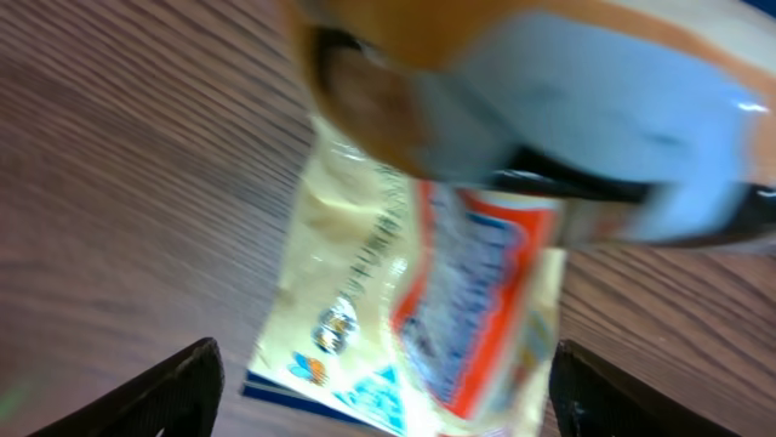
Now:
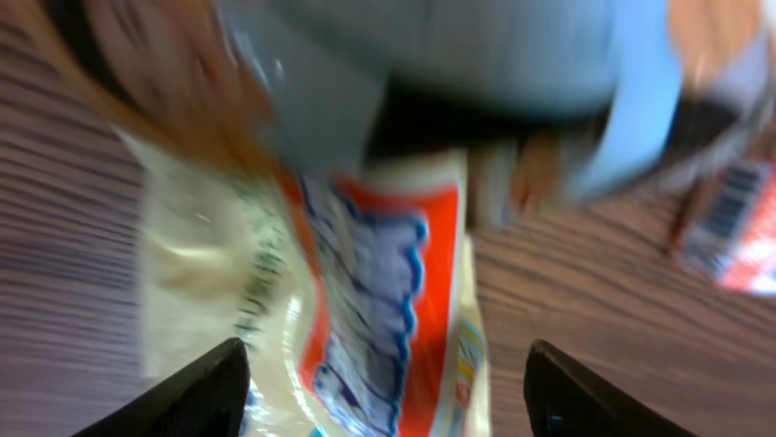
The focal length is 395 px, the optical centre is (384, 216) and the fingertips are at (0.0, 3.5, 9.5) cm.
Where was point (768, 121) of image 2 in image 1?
out of view
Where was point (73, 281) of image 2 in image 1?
[248, 203]
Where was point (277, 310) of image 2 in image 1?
[384, 264]
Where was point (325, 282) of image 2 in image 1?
[431, 254]
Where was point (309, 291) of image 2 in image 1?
[414, 257]
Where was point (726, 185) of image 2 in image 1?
out of view
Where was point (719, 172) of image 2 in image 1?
out of view
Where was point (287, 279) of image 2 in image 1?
[401, 243]
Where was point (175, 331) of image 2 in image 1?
[308, 259]
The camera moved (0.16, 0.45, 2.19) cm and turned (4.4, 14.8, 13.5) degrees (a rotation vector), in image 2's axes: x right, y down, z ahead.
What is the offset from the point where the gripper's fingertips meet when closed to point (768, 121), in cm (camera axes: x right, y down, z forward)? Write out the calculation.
Match in image 1: out of view, so can't triangulate
Depth by eye ≈ 14.1 cm
Right of the camera ≈ 13.9 cm
Down from the camera ≈ -3.4 cm
From the fingertips = (right, down, depth) − fingertips = (13.9, -3.4, 14.1) − (0.0, 3.5, 9.5) = (13.9, -6.9, 4.6) cm
Between the fingers? no
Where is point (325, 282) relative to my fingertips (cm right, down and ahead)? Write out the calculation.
Match in image 1: (431, 254)
Lens distortion: small
Without the rotation = (431, 254) rotated by (-4.4, -14.8, -13.5) degrees = (341, 285)
Parallax in x = 341 − 325 = 16 px
Pixels from centre = 341 − 384 = -43 px
Depth = (focal length × move right − pixels from centre × move ahead) ÷ parallax = (395 × 0.16 − (-43) × 2.19) ÷ 16 = (63.2 − (-94.17)) ÷ 16 = 157.37 ÷ 16 = 9.8 cm
Right of the camera = (x − centre x) × depth ÷ focal length = (325 − 384) × 9.8 ÷ 395 = -1.5 cm
Down from the camera = (y − centre y) × depth ÷ focal length = (282 − 216) × 9.8 ÷ 395 = 1.6 cm
From the fingertips = (right, down, depth) − fingertips = (-1.5, 1.6, 9.8) − (0.0, 3.5, 9.5) = (-1.5, -1.9, 0.3) cm
Between the fingers? maybe
